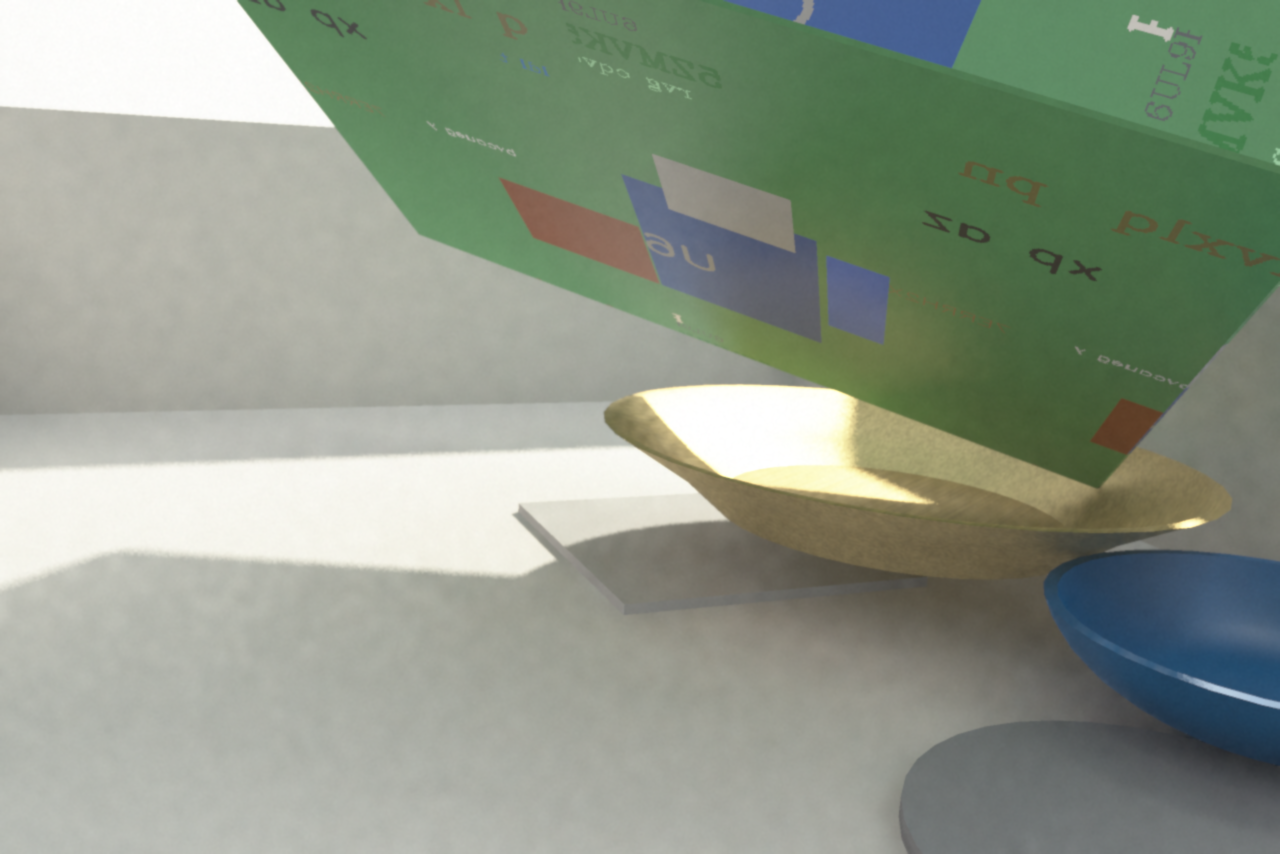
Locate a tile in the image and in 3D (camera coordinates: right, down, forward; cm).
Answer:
[689, 555], at (1.4, 3.7, 34.9)

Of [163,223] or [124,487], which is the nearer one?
[124,487]

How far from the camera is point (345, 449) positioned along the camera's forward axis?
1.493ft

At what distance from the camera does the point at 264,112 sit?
279.8 cm

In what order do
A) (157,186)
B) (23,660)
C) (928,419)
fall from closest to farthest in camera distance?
(23,660)
(928,419)
(157,186)

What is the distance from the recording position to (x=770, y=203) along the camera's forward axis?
0.266 metres

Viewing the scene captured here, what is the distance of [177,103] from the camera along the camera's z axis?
8.578 feet

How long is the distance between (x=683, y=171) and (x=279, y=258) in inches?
11.05

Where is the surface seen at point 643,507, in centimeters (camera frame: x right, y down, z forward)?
(0.1, 2.6, 39.4)

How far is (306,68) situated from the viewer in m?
0.311

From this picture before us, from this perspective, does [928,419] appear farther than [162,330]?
No

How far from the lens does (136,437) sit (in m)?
0.454

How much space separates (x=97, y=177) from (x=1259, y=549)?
1.398ft

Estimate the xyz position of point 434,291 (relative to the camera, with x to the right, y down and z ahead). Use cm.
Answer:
(-8.9, -5.9, 52.9)

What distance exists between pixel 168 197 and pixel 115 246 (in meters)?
0.028

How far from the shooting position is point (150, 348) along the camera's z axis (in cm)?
49.1

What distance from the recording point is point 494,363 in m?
0.547

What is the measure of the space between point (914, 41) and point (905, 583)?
18.3 centimetres
